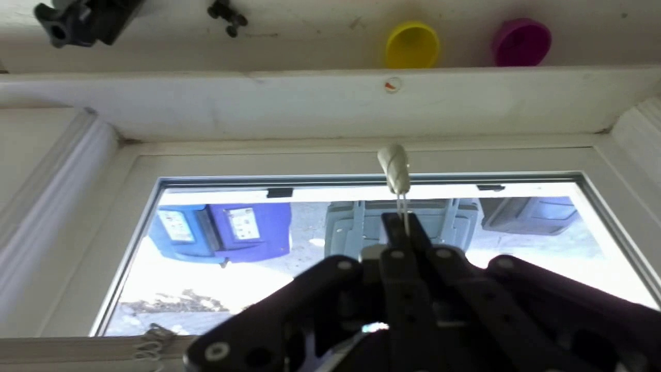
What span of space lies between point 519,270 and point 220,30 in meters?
0.415

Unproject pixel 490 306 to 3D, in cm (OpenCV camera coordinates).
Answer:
(3.9, 2.9, 9.4)

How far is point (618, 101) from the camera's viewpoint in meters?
0.417

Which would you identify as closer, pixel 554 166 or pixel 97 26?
pixel 97 26

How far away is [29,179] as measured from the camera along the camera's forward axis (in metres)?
0.340

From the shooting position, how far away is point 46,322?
296 millimetres

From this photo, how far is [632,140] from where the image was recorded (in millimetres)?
415

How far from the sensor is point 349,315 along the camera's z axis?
123 millimetres

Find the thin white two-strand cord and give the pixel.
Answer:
(405, 210)

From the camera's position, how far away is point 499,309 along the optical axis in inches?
3.63

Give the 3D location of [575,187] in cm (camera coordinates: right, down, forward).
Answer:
(26.9, -0.1, 42.3)

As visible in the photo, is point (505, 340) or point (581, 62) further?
point (581, 62)

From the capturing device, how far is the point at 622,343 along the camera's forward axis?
0.308 ft

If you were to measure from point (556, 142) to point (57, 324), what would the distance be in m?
0.524

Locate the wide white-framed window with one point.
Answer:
(310, 163)

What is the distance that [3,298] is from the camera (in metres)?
0.290

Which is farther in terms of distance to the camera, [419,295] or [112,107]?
[112,107]

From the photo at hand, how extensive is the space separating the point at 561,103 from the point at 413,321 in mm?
424

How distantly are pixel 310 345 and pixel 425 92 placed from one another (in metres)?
0.354
